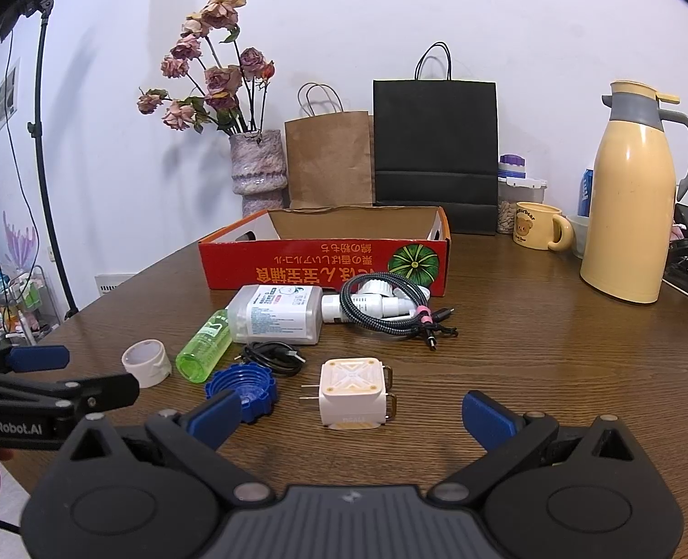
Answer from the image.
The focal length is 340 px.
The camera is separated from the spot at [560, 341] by 11.1 inches.
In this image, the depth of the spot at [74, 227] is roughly 43.0 inches.
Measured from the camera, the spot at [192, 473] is 2.2 inches away.
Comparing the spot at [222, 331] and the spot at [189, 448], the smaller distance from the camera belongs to the spot at [189, 448].
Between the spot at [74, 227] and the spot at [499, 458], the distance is 62.6 inches.
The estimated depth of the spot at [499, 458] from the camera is 2.4 inches.
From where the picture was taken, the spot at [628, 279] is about 13.2 inches away.
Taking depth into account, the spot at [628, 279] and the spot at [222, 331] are 19.6 inches apart.
